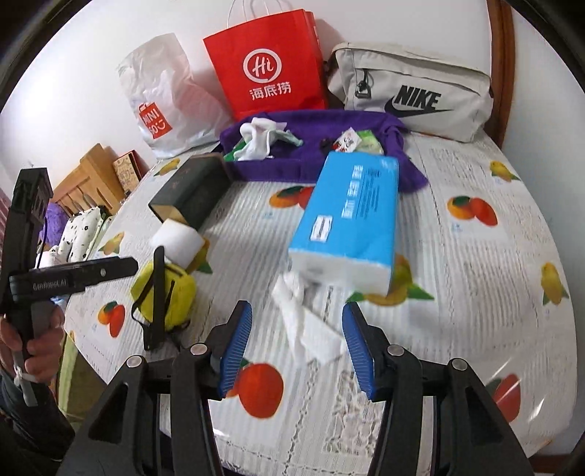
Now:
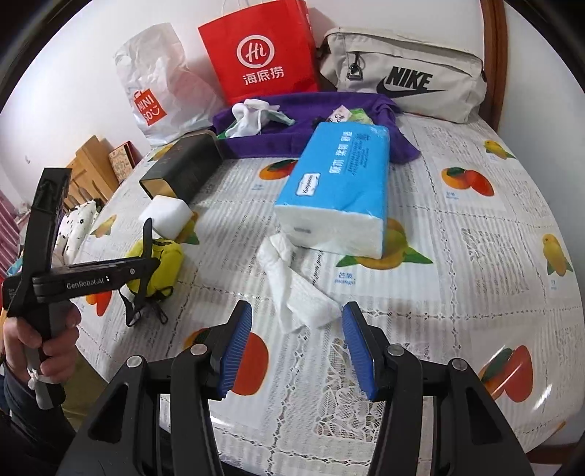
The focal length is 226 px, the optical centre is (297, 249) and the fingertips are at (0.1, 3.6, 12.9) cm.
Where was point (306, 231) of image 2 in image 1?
[318, 272]
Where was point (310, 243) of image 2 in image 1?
[321, 280]
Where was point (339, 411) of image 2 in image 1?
[345, 432]
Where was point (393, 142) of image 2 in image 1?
[401, 172]
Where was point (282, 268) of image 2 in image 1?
[295, 306]
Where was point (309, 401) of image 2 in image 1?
[319, 424]
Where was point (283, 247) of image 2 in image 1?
[296, 286]
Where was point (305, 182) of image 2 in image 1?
[318, 226]
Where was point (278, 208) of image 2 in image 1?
[292, 252]
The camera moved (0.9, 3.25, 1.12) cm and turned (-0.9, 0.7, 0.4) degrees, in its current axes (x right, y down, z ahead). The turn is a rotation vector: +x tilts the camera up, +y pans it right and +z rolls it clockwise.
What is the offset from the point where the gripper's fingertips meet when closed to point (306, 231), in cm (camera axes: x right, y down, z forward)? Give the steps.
In image 1: (318, 272)
Lens distortion: small
With the camera's turn undone = (318, 272) rotated by (0.9, -0.7, -0.4) degrees = (315, 268)
Shift in y = 268 - 231 = 37 px
Pixels from centre = 268 - 249 = 19 px
Depth = (focal length * move down - pixels from centre * move ahead) / shift = (226 * 3.25 - 19 * 1.12) / 37 = (734.5 - 21.28) / 37 = 713.22 / 37 = 19.3 cm
Right of the camera = (x - centre x) * depth / focal length = (306 - 297) * 19.3 / 226 = 0.8 cm
Down from the camera = (y - centre y) * depth / focal length = (231 - 249) * 19.3 / 226 = -1.5 cm
Offset = (right, down, depth) - fingertips = (0.8, -1.5, 19.3) - (0.1, 3.6, 12.9) = (0.7, -5.1, 6.4) cm
Between the fingers? no
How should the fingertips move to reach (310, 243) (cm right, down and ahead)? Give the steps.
In image 1: (321, 280)
Lens distortion: small
With the camera's turn undone = (321, 280) rotated by (0.9, -0.7, -0.4) degrees = (318, 276)
Shift in y = 276 - 243 = 33 px
Pixels from centre = 276 - 249 = 27 px
Depth = (focal length * move down - pixels from centre * move ahead) / shift = (226 * 3.25 - 27 * 1.12) / 33 = (734.5 - 30.24) / 33 = 704.26 / 33 = 21.3 cm
Right of the camera = (x - centre x) * depth / focal length = (310 - 297) * 21.3 / 226 = 1.2 cm
Down from the camera = (y - centre y) * depth / focal length = (243 - 249) * 21.3 / 226 = -0.6 cm
Offset = (right, down, depth) - fingertips = (1.2, -0.6, 21.3) - (0.1, 3.6, 12.9) = (1.1, -4.2, 8.4) cm
Between the fingers? no
